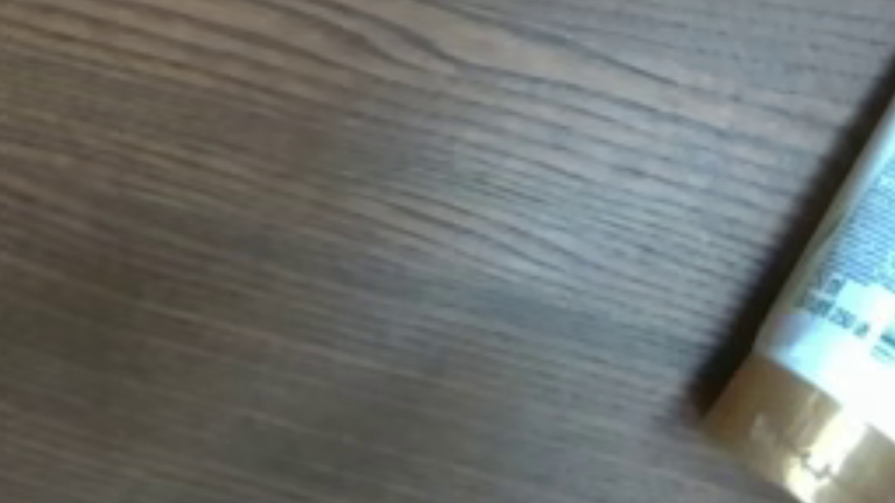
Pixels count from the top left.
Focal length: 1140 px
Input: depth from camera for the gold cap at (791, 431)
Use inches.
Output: 10.8 in
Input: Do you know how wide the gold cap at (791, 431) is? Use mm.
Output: 24 mm
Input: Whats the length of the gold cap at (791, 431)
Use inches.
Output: 1.8 in
